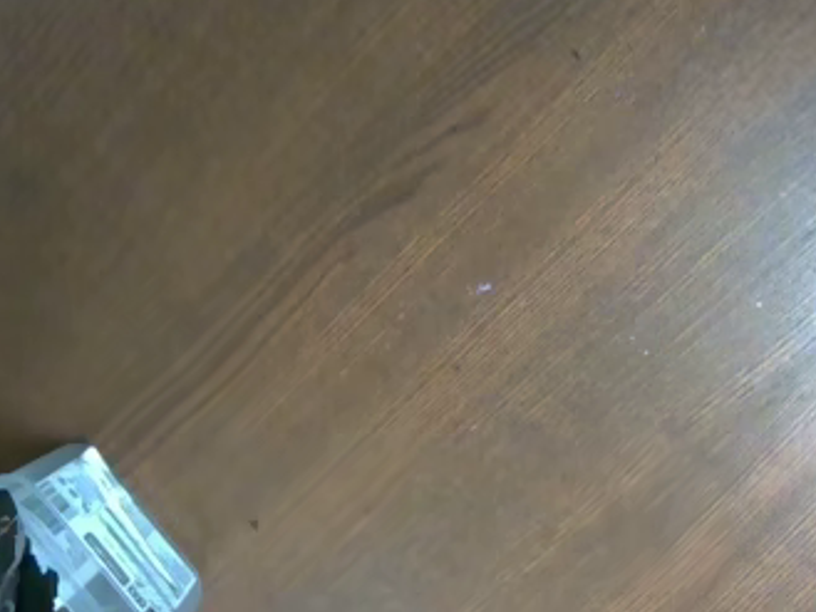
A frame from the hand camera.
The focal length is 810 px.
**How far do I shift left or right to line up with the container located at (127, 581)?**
13.3 centimeters to the left, roughly.

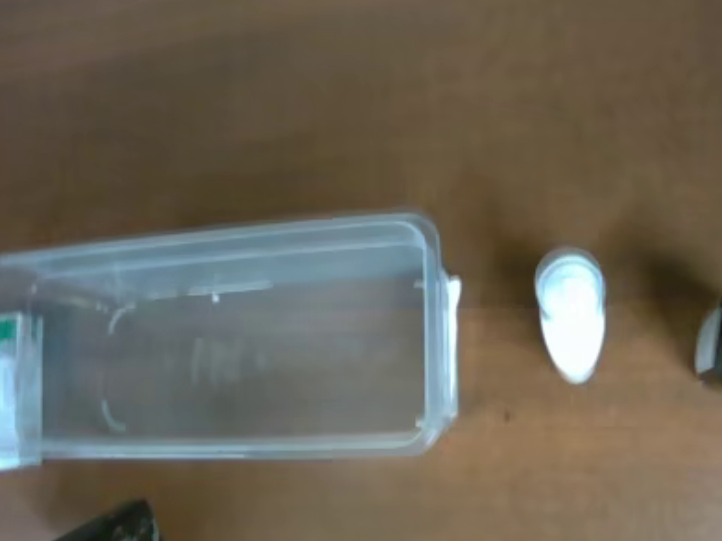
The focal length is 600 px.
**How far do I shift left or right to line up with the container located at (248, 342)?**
15.2 centimeters to the left, roughly.

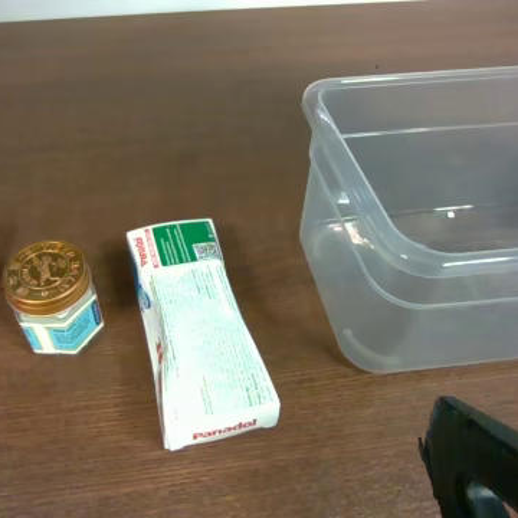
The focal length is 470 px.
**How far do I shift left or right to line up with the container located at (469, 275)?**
10.2 centimeters to the right, roughly.

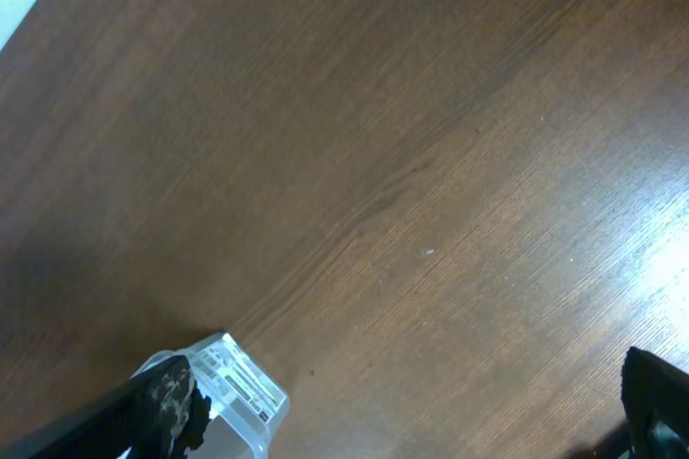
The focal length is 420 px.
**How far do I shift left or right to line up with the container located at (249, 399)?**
13.2 centimeters to the left, roughly.

